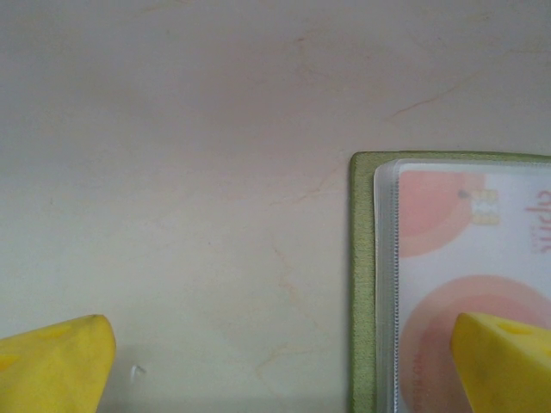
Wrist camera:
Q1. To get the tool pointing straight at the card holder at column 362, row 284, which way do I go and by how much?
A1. Right by 2.7 centimeters, up by 0.1 centimeters

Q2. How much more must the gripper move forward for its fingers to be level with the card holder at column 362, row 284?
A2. 2.0 centimeters

